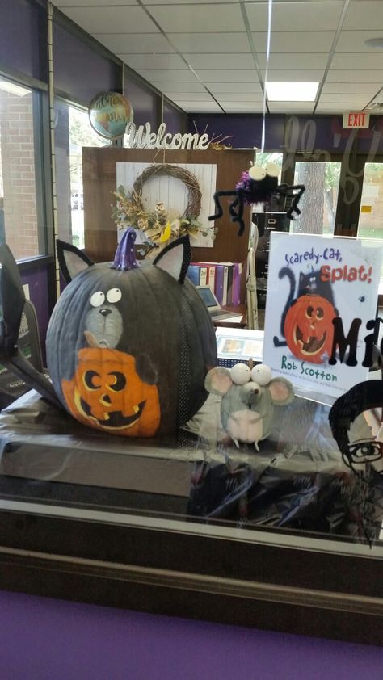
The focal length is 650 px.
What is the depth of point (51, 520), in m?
3.066
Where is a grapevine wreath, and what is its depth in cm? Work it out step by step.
Location: (159, 216)
Edges: (111, 215), (200, 205)
Apparent size = √((200 − 111)² + (215 − 205)²) = 90 px
Actual size ≈ 44.8 cm
Distance = focal length × actual size / apparent size = 650 × 44.8 / 90 = 323.6 cm
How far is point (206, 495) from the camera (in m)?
2.993
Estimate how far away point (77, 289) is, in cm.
308.5
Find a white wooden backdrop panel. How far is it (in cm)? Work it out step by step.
Location: (174, 193)
Edges: (116, 165), (214, 211)
Apparent size = √((214 − 116)² + (211 − 165)²) = 108 px
Actual size ≈ 53.4 cm
Distance = focal length × actual size / apparent size = 650 × 53.4 / 108 = 321.4 cm
